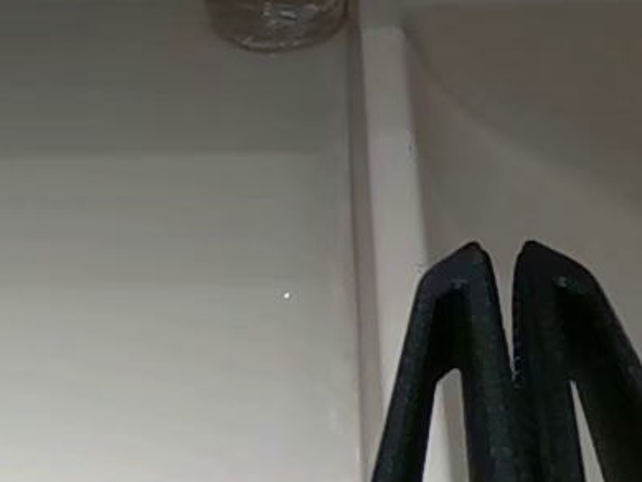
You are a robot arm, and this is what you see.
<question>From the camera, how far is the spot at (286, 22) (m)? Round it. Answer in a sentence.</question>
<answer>From the viewpoint of this photo, the spot at (286, 22) is 0.50 m away.</answer>
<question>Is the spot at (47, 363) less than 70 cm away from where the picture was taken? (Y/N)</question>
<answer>Y</answer>
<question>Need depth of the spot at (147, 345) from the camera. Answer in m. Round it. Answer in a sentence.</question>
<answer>The spot at (147, 345) has a depth from the camera of 0.37 m.</answer>
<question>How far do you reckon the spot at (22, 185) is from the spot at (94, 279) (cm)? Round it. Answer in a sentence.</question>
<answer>The 3D distance between the spot at (22, 185) and the spot at (94, 279) comes to 7 cm.</answer>
